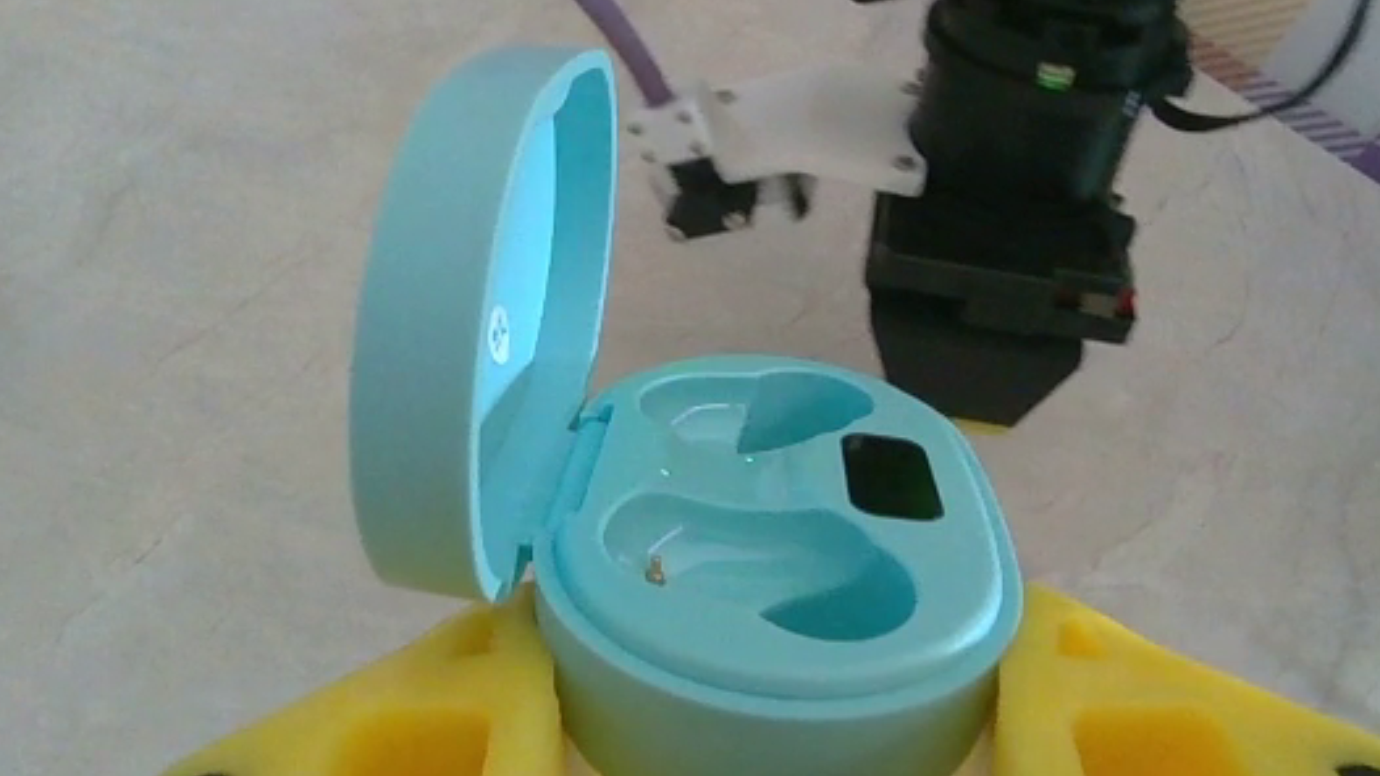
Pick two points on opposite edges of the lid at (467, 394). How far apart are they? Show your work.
Real size ≈ 4.1 cm
Edge pixels: (437, 590), (520, 51)
Size in pixels = √((520 − 437)² + (590 − 51)²) = 545 px
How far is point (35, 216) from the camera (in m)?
0.318
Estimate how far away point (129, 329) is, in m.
0.303
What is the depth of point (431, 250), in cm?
6.5
